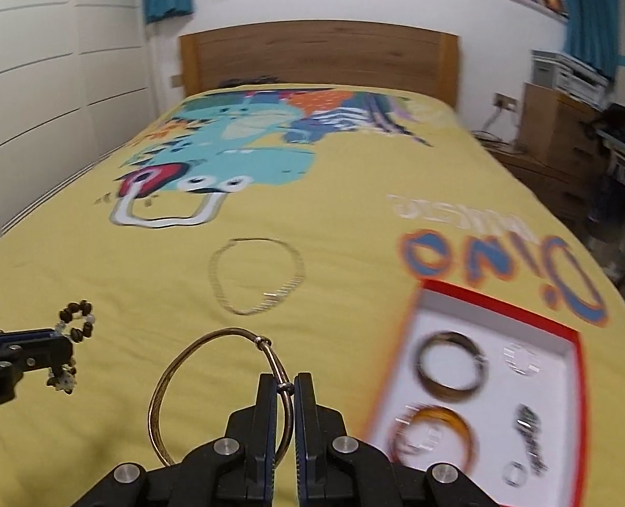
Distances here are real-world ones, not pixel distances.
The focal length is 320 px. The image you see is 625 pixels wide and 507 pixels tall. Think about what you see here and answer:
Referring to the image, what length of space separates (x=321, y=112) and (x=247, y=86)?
0.516 metres

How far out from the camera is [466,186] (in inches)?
25.84

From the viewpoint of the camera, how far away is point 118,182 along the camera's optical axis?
696 mm

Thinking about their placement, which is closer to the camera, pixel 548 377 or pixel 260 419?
pixel 260 419

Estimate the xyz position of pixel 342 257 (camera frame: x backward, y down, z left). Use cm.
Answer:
(-40.4, 0.4, -3.8)

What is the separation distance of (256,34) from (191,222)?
5.139ft

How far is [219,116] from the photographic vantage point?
1235 millimetres

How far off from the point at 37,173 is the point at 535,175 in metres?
2.324

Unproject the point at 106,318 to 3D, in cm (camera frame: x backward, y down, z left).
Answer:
(-32.3, 7.1, 24.7)

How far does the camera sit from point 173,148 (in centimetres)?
88.3

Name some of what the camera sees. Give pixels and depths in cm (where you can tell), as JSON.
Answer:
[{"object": "red jewelry box", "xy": [577, 362]}, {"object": "wooden headboard", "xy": [319, 55], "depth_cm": 151.9}, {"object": "thin gold bangle", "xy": [194, 362]}, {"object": "wooden cabinet", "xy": [553, 122]}]

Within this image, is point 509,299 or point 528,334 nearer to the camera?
point 528,334

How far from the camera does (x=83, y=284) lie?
37.1 centimetres

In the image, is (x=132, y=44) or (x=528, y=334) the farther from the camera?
(x=132, y=44)

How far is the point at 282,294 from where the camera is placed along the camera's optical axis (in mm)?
350

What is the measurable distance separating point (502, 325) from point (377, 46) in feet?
5.475

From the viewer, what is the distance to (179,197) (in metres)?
0.567

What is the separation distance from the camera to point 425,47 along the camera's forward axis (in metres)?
1.408
